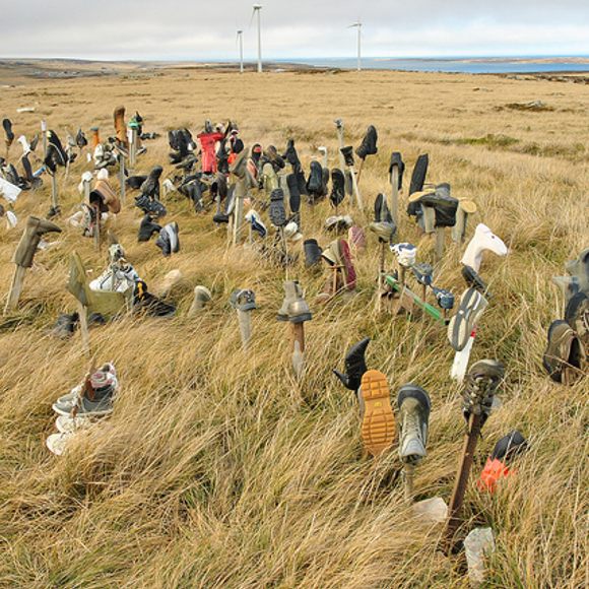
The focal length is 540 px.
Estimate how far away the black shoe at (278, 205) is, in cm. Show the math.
Edges: (275, 188), (279, 228)
Physical span parallel to the image plane ≈ 33.0 cm
Apparent span = √((279 − 275)² + (228 − 188)²) = 40 px
Depth = focal length × physical span ÷ apparent span = 540 × 33.0 ÷ 40 = 445.5 cm
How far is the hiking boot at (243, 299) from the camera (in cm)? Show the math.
Edges: (230, 299), (255, 299)
Physical span parallel to the image plane ≈ 15.4 cm
Apparent span = 255 − 230 = 25 px
Depth = focal length × physical span ÷ apparent span = 540 × 15.4 ÷ 25 = 332.6 cm
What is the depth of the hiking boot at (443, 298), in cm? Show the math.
Edges: (444, 288), (444, 310)
Physical span parallel to the image plane ≈ 12.2 cm
Apparent span = 310 − 288 = 22 px
Depth = focal length × physical span ÷ apparent span = 540 × 12.2 ÷ 22 = 299.5 cm
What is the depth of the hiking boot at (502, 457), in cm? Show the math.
Edges: (520, 432), (481, 489)
Physical span parallel to the image plane ≈ 28.1 cm
Apparent span = √((520 − 481)² + (489 − 432)²) = 69 px
Depth = focal length × physical span ÷ apparent span = 540 × 28.1 ÷ 69 = 219.9 cm
